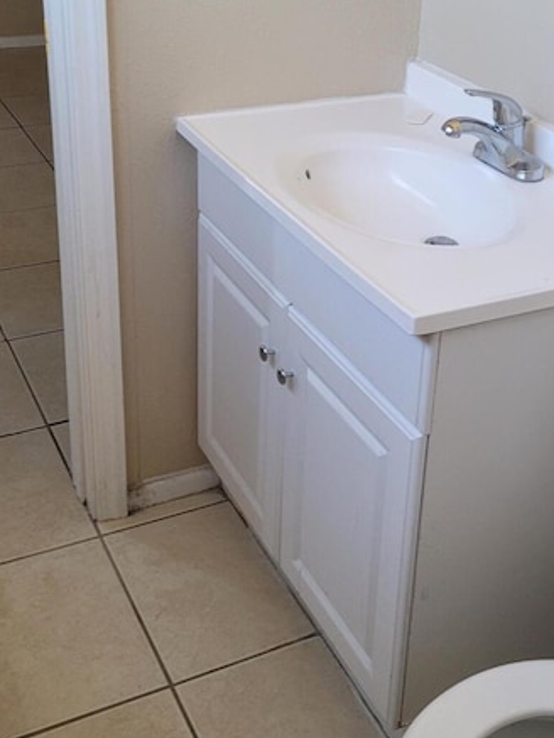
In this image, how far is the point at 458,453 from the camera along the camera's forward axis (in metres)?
1.51

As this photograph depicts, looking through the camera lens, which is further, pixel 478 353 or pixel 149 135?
pixel 149 135

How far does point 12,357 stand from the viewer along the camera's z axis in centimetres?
281

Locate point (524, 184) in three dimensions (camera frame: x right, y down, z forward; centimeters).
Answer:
(40, -29, 176)

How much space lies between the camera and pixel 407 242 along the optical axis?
1715 millimetres

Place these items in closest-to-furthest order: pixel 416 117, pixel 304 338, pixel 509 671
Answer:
pixel 509 671, pixel 304 338, pixel 416 117

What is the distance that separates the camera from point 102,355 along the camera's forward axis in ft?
6.93

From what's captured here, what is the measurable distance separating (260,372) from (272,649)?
1.58 feet

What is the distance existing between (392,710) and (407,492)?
40 cm

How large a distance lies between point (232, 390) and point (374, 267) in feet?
2.17

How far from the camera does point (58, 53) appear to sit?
1850 mm

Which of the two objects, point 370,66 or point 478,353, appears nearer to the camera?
point 478,353

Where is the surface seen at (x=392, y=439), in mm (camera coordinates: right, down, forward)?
(159, 96, 1534)

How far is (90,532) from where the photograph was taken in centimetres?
224

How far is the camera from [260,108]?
80.3 inches

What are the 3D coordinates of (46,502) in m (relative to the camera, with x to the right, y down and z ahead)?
(-0.47, 0.27, 2.32)

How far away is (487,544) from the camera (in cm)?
162

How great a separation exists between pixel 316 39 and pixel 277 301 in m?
0.55

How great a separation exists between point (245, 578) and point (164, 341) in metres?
0.48

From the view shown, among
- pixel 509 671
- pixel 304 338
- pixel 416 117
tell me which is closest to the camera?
pixel 509 671

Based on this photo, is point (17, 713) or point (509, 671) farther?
point (17, 713)

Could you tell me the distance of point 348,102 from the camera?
2090 mm

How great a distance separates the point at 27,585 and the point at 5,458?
42cm
